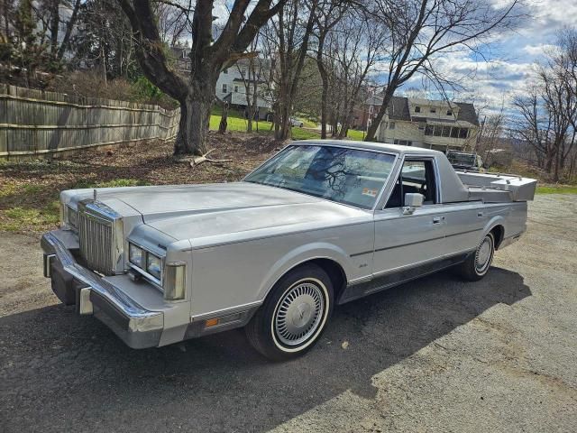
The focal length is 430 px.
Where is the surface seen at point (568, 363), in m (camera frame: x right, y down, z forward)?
(2.53, 1.32, 3.87)

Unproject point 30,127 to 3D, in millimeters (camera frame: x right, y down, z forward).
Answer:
(-6223, -2140, 10328)

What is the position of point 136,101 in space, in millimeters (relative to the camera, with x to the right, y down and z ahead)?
(-7348, -5560, 20734)

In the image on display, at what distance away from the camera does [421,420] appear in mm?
2879

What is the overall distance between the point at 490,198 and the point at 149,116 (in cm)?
1645

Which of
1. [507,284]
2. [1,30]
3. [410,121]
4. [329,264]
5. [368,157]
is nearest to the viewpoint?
[329,264]

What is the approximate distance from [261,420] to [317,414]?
0.39 meters

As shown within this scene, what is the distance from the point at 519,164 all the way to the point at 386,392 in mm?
48962

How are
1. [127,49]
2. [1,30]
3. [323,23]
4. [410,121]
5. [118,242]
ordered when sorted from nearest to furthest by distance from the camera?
[118,242] < [127,49] < [1,30] < [323,23] < [410,121]

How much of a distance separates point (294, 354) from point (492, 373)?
1.67 m

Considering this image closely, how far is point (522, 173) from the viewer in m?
35.9

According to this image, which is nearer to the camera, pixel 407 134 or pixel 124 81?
pixel 124 81

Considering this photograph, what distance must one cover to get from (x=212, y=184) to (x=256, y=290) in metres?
1.90

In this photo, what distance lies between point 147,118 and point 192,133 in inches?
262

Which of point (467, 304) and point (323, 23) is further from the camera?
point (323, 23)

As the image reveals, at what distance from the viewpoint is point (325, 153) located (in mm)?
4598

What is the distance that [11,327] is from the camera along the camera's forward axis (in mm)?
3508

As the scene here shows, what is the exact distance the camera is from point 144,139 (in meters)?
18.6

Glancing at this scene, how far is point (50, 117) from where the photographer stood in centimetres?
1115

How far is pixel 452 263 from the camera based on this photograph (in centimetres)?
514

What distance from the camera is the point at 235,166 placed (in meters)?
13.7

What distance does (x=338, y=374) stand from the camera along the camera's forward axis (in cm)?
330

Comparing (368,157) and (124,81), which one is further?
(124,81)
